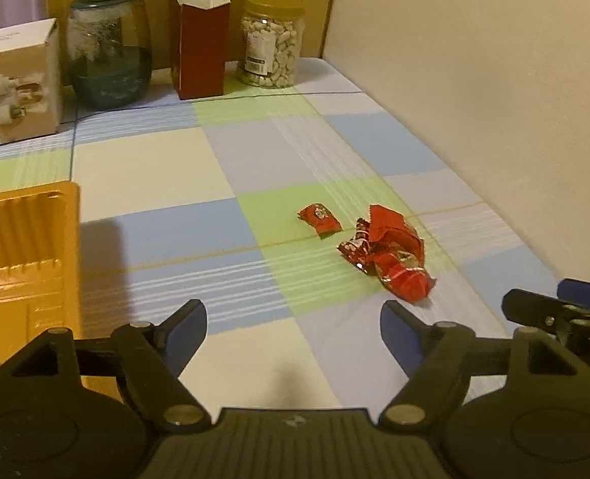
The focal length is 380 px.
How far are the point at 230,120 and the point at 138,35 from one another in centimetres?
18.4

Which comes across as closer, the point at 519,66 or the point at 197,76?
the point at 519,66

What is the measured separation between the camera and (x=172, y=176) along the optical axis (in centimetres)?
39.3

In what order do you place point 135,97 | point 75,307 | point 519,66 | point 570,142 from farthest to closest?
point 135,97
point 519,66
point 570,142
point 75,307

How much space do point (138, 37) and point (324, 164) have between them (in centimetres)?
31.4

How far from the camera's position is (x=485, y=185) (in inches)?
17.29

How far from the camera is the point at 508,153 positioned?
1.297 ft

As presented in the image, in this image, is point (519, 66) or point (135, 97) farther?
point (135, 97)

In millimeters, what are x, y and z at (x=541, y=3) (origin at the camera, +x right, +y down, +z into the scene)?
(268, -248, 282)

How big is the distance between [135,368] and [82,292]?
244 millimetres

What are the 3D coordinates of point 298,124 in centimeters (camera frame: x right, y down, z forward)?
(0.5, -15.8, 50.4)

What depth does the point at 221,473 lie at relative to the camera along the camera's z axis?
0.159ft

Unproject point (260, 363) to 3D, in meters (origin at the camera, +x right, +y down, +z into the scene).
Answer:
(-0.025, 0.090, 0.263)

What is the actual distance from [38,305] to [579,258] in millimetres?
533

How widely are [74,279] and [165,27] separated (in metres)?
0.49

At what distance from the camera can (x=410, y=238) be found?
1.112 ft

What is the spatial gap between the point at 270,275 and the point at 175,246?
0.09m

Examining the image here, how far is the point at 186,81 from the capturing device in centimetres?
49.1

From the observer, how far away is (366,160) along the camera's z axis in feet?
1.52

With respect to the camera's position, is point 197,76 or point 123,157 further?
point 197,76

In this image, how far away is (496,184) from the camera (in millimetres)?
423

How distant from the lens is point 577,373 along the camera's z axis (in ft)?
0.21

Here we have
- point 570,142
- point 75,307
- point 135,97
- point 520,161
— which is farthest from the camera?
point 135,97
